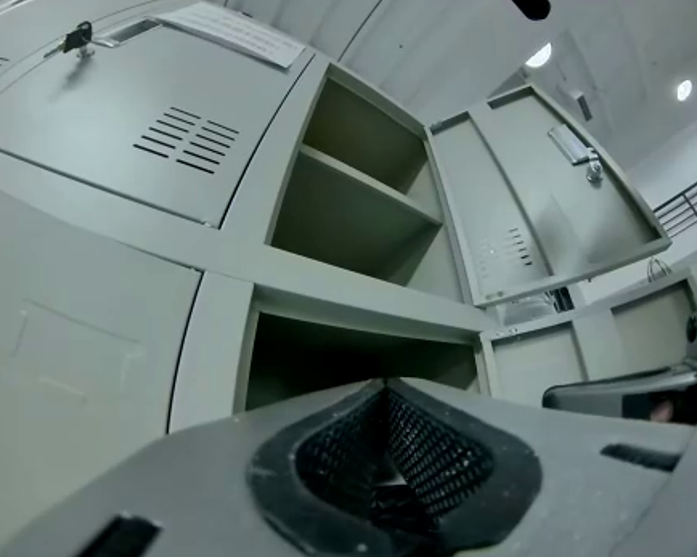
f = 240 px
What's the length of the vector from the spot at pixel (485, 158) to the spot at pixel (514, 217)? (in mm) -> 146
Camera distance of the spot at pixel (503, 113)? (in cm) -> 36.7
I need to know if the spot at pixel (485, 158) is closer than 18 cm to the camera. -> Nope
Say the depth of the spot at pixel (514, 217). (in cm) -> 29.3
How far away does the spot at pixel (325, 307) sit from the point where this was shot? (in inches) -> 6.9
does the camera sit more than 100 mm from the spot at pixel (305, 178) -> Yep
